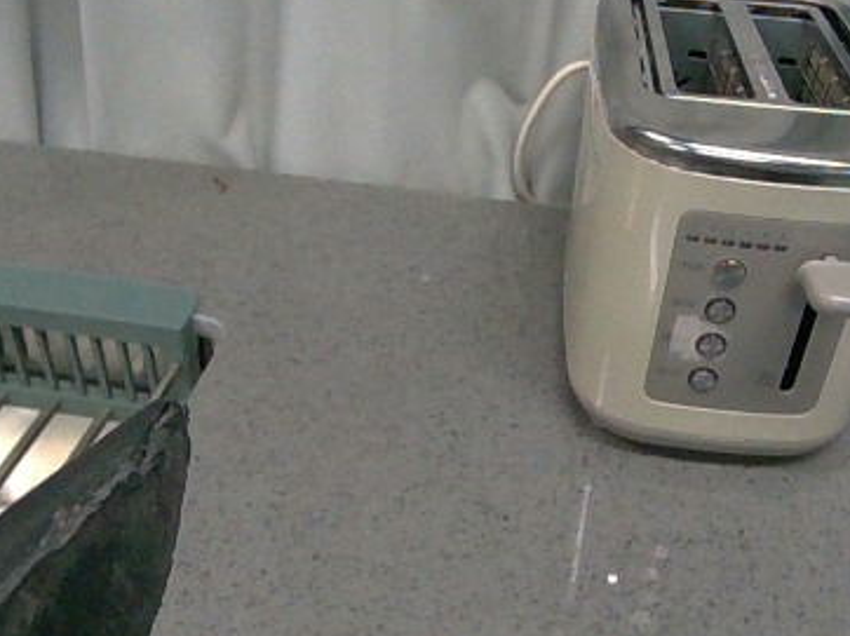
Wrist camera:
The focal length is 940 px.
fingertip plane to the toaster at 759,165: 27.3 cm
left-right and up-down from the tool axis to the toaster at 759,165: 10.4 cm right, 9.1 cm down
